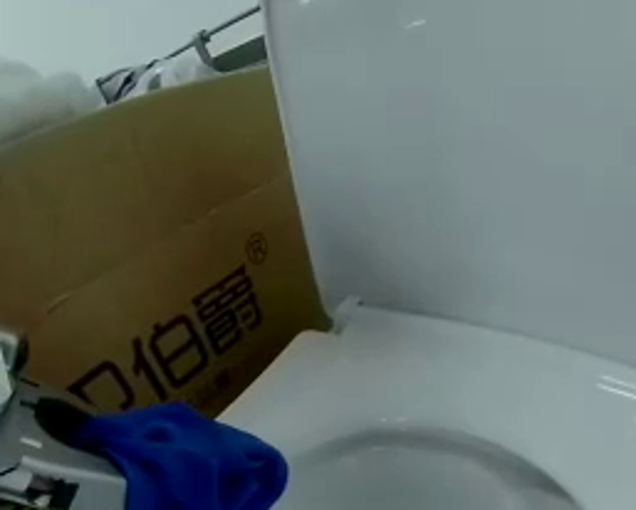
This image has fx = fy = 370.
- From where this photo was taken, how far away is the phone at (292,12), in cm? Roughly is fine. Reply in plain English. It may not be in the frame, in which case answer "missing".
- missing
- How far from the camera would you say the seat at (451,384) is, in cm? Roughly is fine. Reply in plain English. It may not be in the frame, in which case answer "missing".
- Approximately 25 centimeters.
